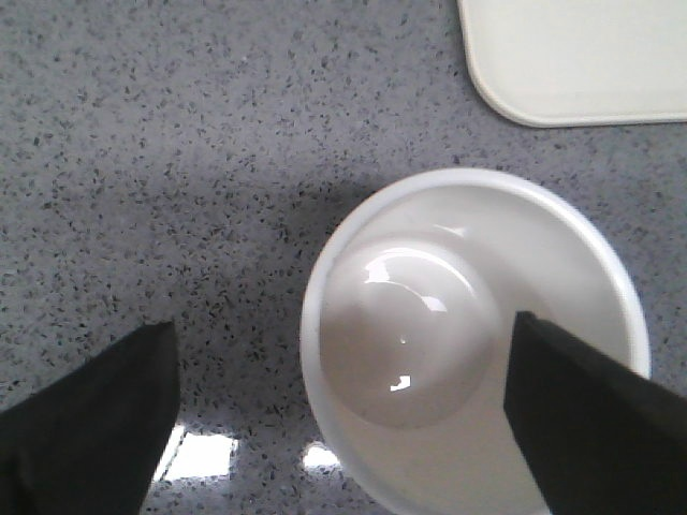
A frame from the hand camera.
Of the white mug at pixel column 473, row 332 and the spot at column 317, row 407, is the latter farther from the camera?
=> no
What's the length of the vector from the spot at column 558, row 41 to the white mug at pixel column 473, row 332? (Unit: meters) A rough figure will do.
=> 0.15
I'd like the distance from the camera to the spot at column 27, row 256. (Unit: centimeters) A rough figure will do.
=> 21
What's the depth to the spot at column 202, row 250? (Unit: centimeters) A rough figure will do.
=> 22
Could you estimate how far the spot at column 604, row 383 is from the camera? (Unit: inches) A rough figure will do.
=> 3
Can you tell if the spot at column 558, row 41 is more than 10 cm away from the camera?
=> yes
